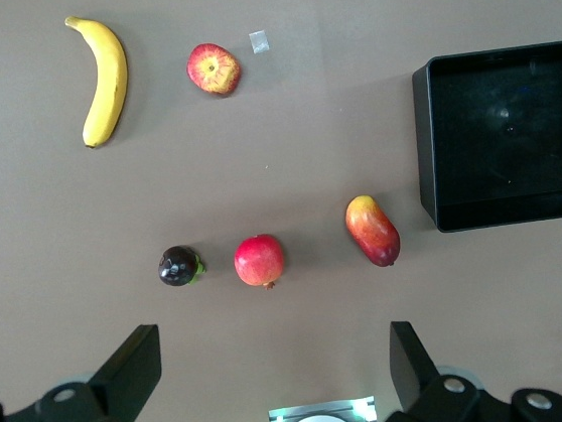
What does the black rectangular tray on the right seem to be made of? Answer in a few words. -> Black plastic or metal
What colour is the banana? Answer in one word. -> Yellow
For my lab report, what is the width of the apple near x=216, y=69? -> 75 millimetres.
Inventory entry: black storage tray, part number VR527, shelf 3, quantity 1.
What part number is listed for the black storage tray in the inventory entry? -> The part number listed for the black storage tray is VR527.
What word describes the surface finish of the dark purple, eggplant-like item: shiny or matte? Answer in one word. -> Shiny
